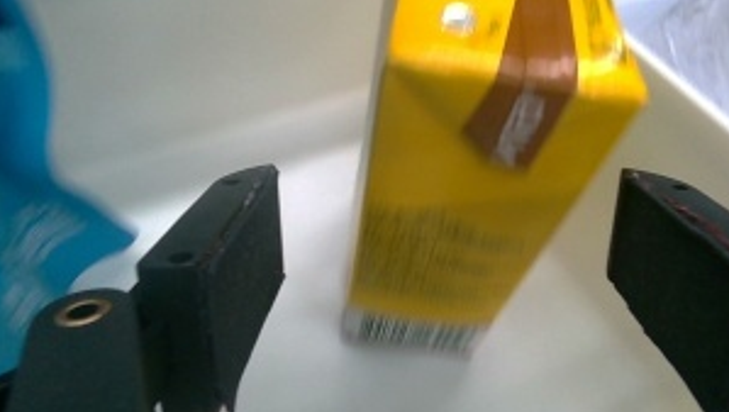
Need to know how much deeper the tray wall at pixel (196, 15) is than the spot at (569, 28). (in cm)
7.9 centimeters farther.
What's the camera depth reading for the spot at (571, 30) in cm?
8.6 centimeters or so.
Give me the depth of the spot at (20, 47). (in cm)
Estimated at 10.8 centimeters.
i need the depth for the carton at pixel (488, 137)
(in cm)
Its depth is about 9.0 centimeters.
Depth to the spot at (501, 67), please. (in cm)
Estimated at 8.0 centimeters.
